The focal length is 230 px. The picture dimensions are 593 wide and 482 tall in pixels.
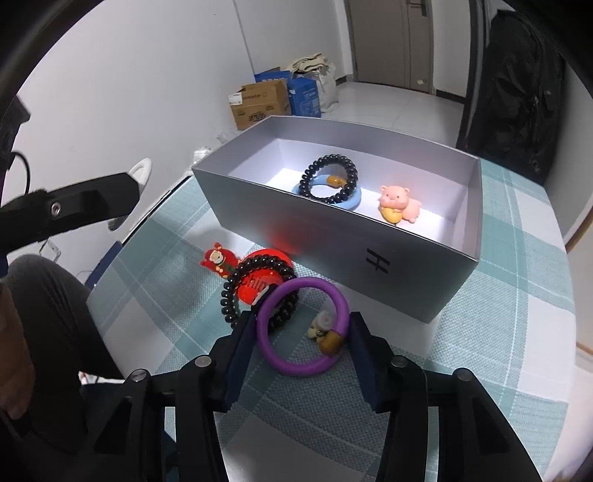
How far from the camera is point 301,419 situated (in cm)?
9.7

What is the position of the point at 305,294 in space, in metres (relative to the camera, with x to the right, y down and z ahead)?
(0.002, 0.023, 0.143)

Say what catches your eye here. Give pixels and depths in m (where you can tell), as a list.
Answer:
- small brown charm [331,342]: 0.105 m
- black bead bracelet [255,287]
- checked desk [500,333]
- purple bangle [303,325]
- open grey box [371,259]: 0.106 m
- blue ring [352,201]

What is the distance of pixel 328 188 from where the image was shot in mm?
199

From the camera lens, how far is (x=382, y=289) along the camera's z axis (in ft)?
0.390

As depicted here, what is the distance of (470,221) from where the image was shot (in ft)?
0.323

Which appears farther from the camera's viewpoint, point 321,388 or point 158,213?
point 158,213

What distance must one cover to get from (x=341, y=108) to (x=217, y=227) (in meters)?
1.618

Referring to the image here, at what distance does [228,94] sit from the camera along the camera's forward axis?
36.98 inches

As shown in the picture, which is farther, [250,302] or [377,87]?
[377,87]

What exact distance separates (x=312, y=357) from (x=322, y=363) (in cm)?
1.2

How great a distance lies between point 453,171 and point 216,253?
0.575 ft

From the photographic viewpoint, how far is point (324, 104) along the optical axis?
128.3 centimetres

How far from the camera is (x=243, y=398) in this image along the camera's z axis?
0.107 metres

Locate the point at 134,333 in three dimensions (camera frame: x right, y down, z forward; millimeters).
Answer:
(-133, 61, 139)

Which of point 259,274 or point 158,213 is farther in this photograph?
point 158,213

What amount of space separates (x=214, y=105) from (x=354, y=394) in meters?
1.258

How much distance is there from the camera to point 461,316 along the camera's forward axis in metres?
0.114
